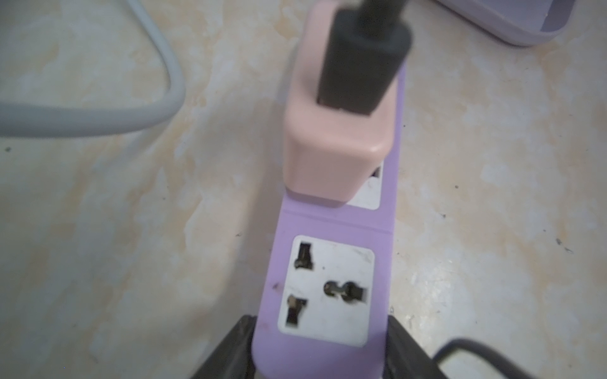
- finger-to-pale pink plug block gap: 74 millimetres
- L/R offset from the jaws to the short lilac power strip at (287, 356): Left by 7 millimetres
